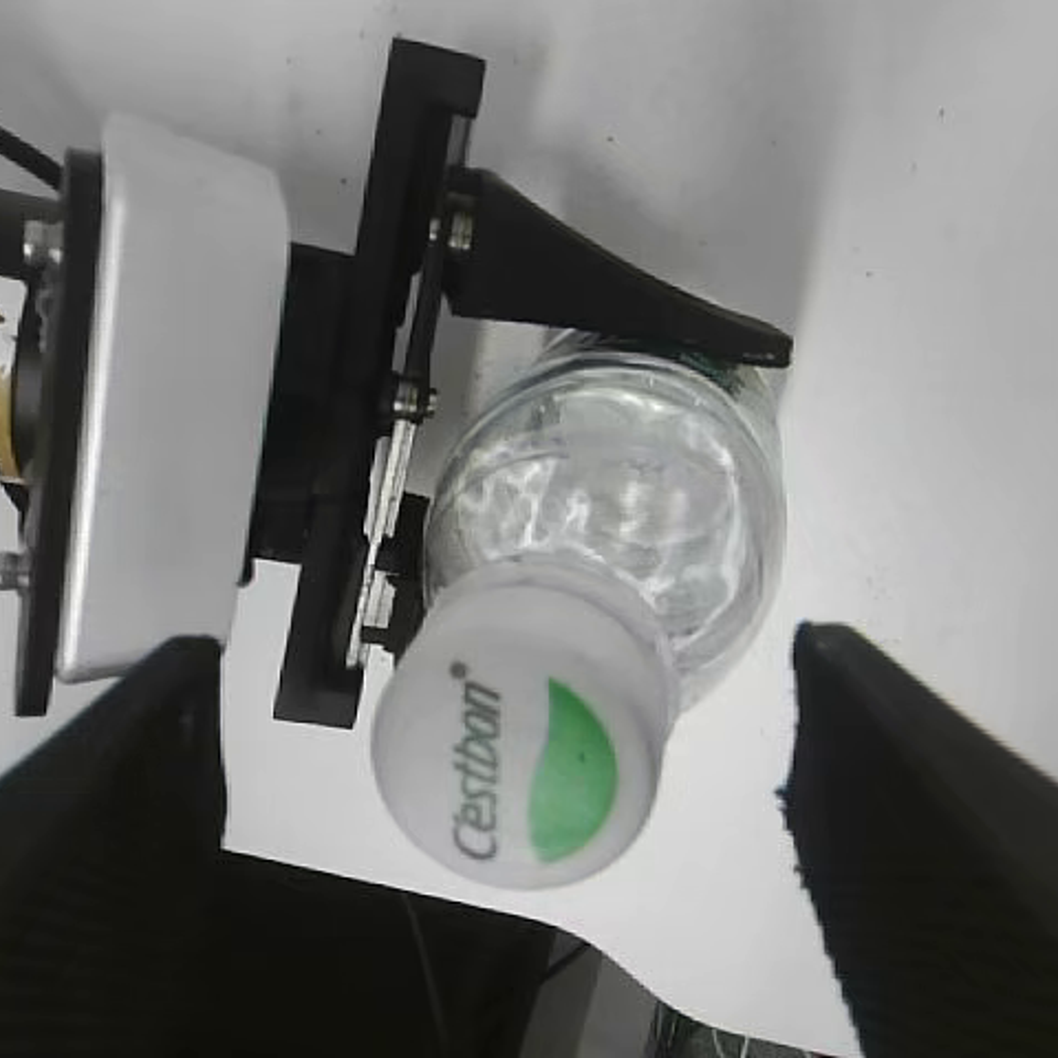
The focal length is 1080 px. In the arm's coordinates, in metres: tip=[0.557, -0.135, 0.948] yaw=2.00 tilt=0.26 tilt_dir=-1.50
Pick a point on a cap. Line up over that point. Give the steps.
Cap: at (519, 746)
Spot straight below the gripper: (507, 715)
Offset right in the image ≈ 0.003 m
Offset up in the image ≈ 0.001 m
Image right, in the arm's axes = (cos(yaw), sin(yaw)) = (cos(2.00), sin(2.00)) = (-0.416, 0.909)
Image up, in the arm's axes = (-sin(yaw), cos(yaw)) = (-0.909, -0.416)
Move = offset right × image right + offset up × image up = 0.003 × (-0.416, 0.909) + 0.001 × (-0.909, -0.416) = (-0.002, 0.002) m
Target = tip + move = (0.557, -0.135) + (-0.002, 0.002) = (0.555, -0.133) m
Length of the move = √((-0.002)² + 0.002²) = 0.003 m
Already lined up (within 0.02 m)? 0.003 < 0.02, so yes
